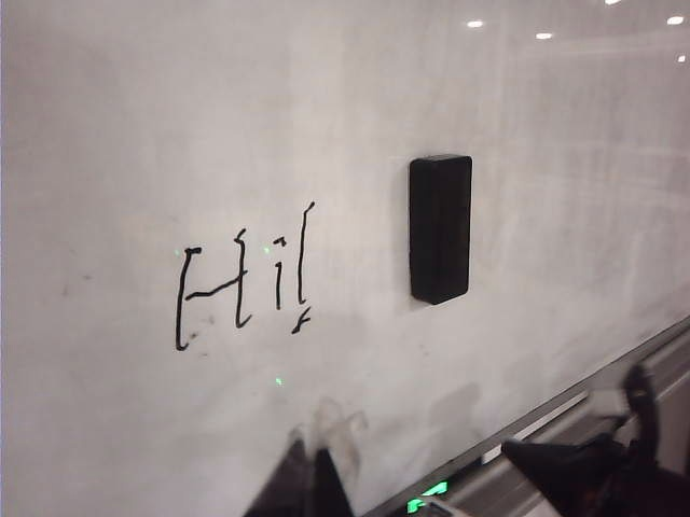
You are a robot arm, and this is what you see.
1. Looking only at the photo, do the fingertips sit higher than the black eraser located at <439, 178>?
No.
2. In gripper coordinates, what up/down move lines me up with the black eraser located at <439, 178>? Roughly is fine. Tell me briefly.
Shift 0.05 metres down.
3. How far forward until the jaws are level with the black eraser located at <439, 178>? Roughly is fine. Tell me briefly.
Approximately 0.31 metres.
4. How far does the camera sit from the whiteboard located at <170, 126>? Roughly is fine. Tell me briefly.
About 0.28 metres from the camera.
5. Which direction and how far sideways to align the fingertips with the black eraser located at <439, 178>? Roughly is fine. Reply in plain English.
Roughly 0.07 metres to the right for the black eraser located at <439, 178>.
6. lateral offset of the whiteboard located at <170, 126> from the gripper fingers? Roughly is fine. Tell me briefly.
0.10 metres to the left or so.
